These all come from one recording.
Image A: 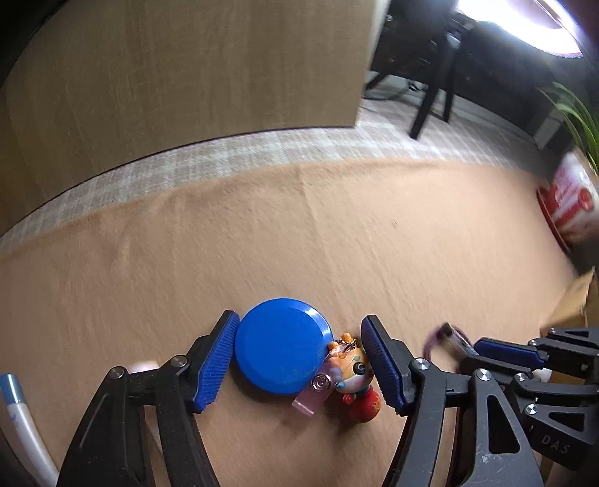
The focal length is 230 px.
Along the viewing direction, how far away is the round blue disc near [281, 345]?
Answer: 10.2 cm.
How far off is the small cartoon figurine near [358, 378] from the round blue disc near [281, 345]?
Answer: 3.9 cm.
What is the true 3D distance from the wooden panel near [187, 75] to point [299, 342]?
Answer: 21.2 cm.
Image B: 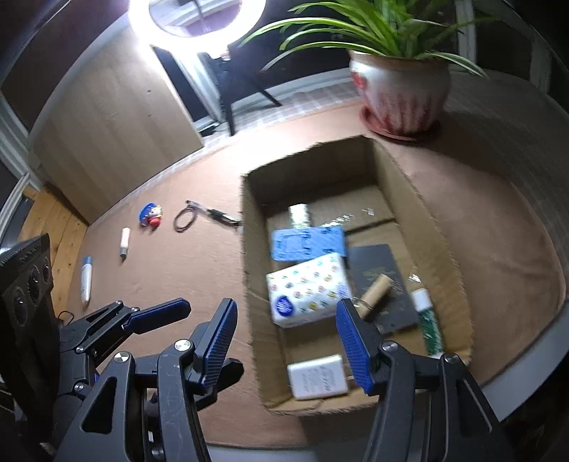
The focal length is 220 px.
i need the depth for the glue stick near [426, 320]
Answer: 15.8 cm.
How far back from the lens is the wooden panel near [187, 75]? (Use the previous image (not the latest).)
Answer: 12.9 cm.
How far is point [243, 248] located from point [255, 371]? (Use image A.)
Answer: 7.4 cm.
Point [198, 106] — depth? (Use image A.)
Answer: 15.6 cm.
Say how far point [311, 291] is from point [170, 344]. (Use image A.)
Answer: 9.0 cm.
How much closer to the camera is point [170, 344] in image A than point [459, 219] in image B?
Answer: 9.7 cm.
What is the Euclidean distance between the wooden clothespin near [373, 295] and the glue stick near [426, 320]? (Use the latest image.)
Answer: 5.7 cm.
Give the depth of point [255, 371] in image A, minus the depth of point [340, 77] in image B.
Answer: -37.3 cm.
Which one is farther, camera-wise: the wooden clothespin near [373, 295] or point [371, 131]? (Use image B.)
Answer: Point [371, 131].
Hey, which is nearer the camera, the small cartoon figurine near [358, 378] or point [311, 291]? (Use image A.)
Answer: The small cartoon figurine near [358, 378].
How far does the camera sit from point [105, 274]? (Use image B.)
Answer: 38.3 cm.
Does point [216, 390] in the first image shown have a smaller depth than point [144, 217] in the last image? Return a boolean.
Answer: True
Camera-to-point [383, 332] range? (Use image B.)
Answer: 17.6 cm.
